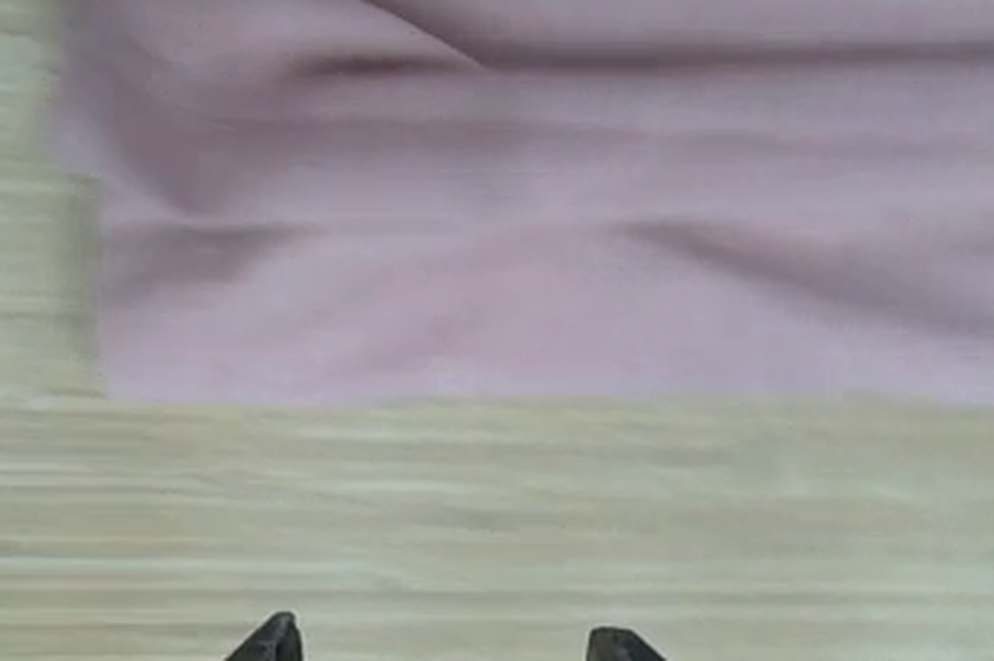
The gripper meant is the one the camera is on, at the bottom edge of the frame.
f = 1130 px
**Question:** What lateral offset separates the pink cloth located at (x=969, y=104) from the gripper's fingertips (cm)?
**Answer:** 11.4 centimeters to the right

**Question:** Estimate the distance from the camera to the pink cloth located at (x=969, y=104). In cm, please.
**Answer:** Roughly 24.8 centimeters

